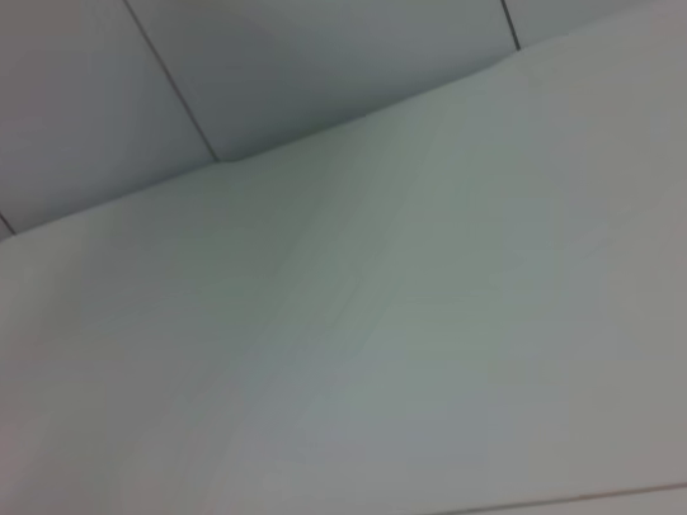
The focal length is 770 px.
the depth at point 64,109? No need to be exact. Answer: 1.00 m.
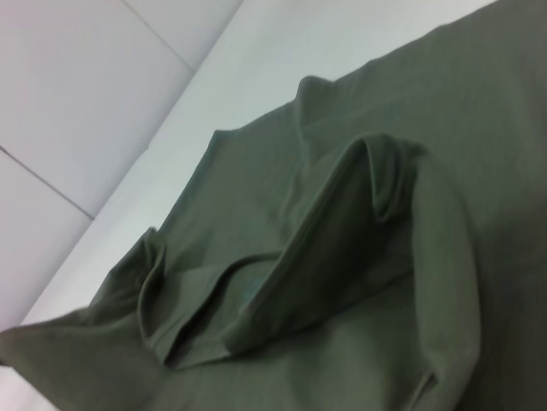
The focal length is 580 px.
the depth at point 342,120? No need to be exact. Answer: 0.55 m.
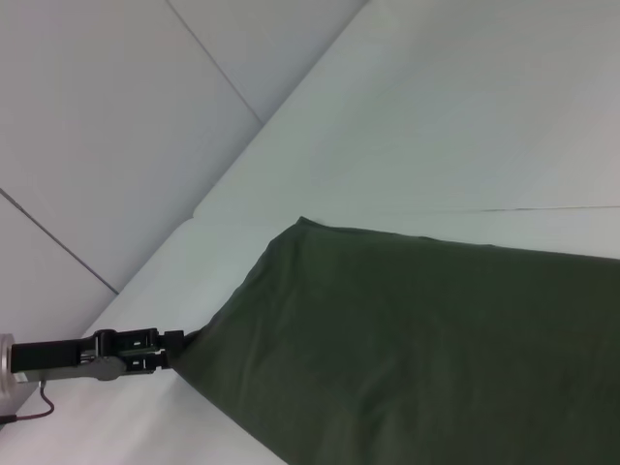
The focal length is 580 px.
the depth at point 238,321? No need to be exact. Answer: 0.60 m.
